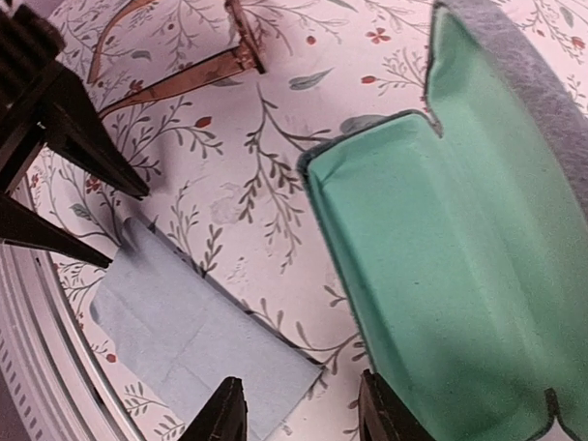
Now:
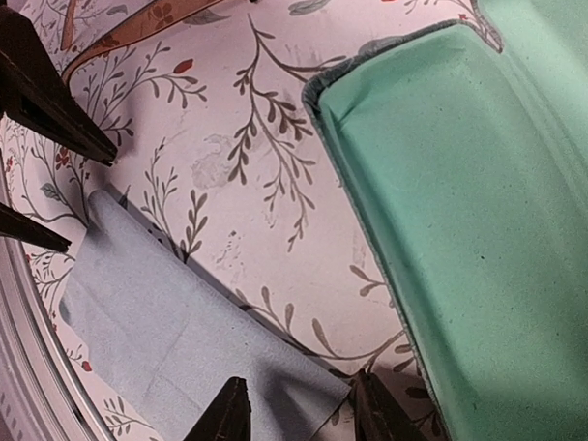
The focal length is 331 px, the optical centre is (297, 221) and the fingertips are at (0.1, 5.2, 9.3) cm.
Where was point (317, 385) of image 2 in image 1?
[298, 370]
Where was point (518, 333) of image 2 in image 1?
[442, 337]
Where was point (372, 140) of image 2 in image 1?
[344, 198]
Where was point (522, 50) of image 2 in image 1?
[457, 138]
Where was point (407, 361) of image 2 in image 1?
[362, 353]
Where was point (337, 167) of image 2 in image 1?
[318, 217]
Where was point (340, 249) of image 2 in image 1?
[317, 274]
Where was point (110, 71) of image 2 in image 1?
[137, 114]
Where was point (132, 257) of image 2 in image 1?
[160, 272]
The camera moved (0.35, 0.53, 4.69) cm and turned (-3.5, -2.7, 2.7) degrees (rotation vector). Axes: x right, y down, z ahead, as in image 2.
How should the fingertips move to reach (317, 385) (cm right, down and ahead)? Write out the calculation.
Same point in image 1: (298, 370)
Lens distortion: significant, but it mostly cancels in the depth
Corrected for the turn = (298, 370) rotated by (3.5, 2.7, -2.7) degrees = (320, 346)
Parallax in y = 346 - 385 = -39 px
Pixels from centre = 346 - 221 = 125 px
Depth = (focal length · move down - pixels from centre · move ahead) / parallax = (331 · 0.53 - 125 · 4.69) / (-39) = (175.43 - 586.25) / (-39) = -410.82 / (-39) = 10.5 cm
Right of the camera ≈ 0.7 cm
Down from the camera ≈ 5.7 cm
From the fingertips = (right, down, depth) - fingertips = (0.7, 5.7, 10.5) - (0.1, 5.2, 9.3) = (0.6, 0.5, 1.2) cm
Would closing now pinch that exact spot? maybe
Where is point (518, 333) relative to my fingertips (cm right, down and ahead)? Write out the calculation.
Same point in image 1: (442, 337)
Lens distortion: too large to triangulate
Depth ≈ 8.2 cm
Right of the camera ≈ 6.9 cm
Down from the camera ≈ 3.5 cm
From the fingertips = (right, down, depth) - fingertips = (6.9, 3.5, 8.2) - (0.1, 5.2, 9.3) = (6.8, -1.7, -1.1) cm
Would closing now pinch that exact spot? no
